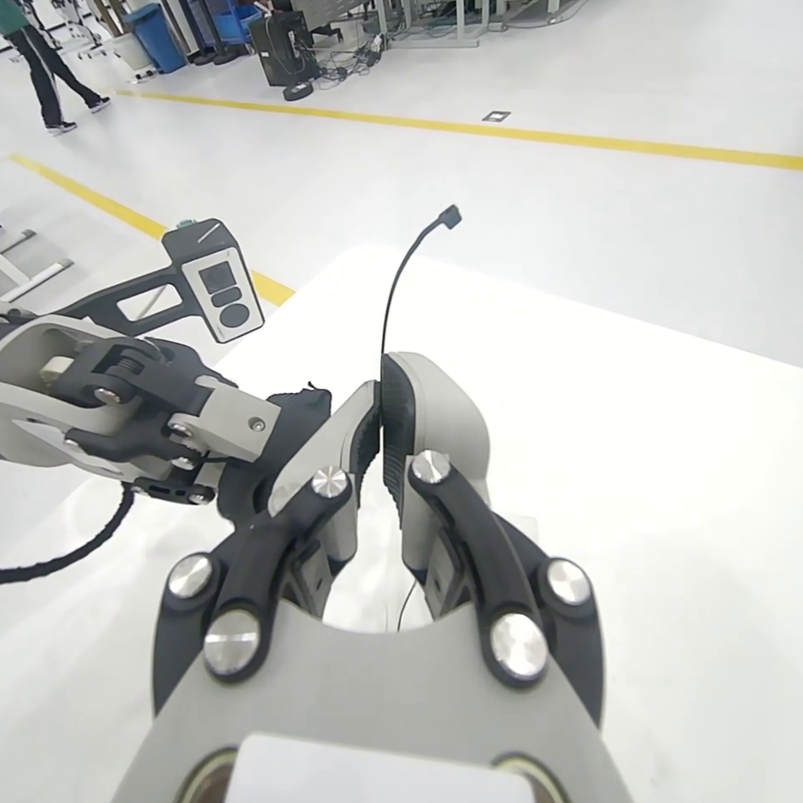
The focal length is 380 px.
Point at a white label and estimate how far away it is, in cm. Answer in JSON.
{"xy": [296, 794], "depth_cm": 4.3}
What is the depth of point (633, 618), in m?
0.232
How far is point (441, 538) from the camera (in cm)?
8.3
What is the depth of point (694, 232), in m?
1.358
